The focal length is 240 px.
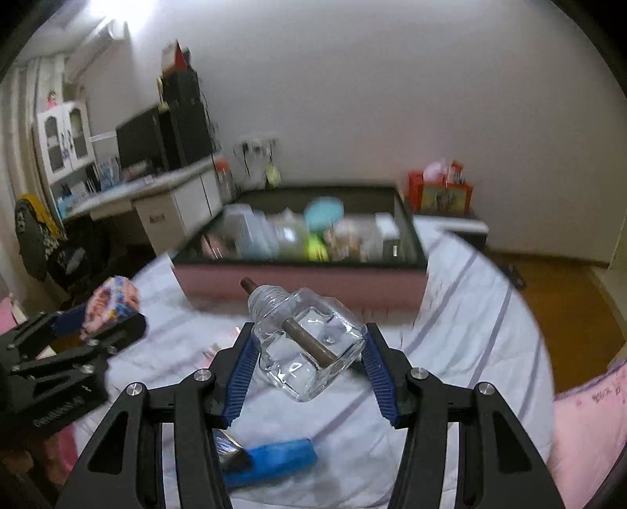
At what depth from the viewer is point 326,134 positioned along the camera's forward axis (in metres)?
1.157

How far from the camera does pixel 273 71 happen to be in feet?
3.166

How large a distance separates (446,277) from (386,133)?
1.139 m

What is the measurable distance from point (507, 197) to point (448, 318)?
1.535m

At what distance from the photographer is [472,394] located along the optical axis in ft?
0.204

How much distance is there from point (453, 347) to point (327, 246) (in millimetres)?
186

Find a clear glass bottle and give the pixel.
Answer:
(309,344)

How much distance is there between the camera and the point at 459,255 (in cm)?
28.5

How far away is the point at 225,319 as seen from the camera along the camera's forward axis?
9.46 inches

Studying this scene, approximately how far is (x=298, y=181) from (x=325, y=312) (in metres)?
1.340

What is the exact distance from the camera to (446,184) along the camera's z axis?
1007mm

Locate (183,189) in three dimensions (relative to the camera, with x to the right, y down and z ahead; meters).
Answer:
(-0.598, -0.378, 0.997)

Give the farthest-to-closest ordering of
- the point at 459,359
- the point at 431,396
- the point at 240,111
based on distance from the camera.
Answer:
the point at 240,111 > the point at 459,359 > the point at 431,396

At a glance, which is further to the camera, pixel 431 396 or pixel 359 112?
pixel 359 112

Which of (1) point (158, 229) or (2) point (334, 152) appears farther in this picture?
(2) point (334, 152)

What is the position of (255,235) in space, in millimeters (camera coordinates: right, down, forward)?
(-59, -37, 261)

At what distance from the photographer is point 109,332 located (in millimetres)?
104

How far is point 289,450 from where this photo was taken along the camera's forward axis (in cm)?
12.2
